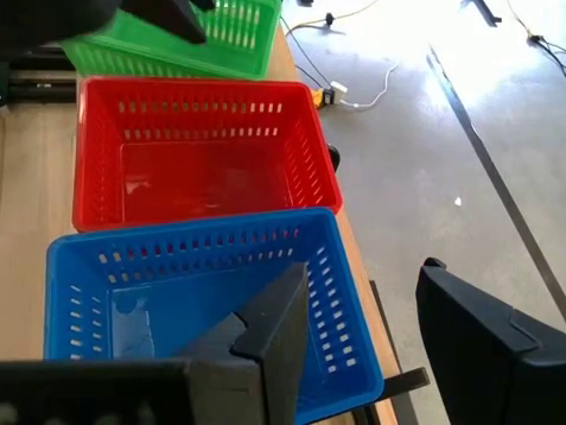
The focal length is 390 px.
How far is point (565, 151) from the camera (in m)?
2.259
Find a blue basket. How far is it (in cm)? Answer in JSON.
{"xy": [148, 283], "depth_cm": 25.5}
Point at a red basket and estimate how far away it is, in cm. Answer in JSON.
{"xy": [198, 147], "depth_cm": 33.3}
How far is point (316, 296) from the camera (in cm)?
26.4
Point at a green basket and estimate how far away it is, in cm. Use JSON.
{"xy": [135, 50], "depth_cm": 29.3}
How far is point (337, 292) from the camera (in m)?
0.239
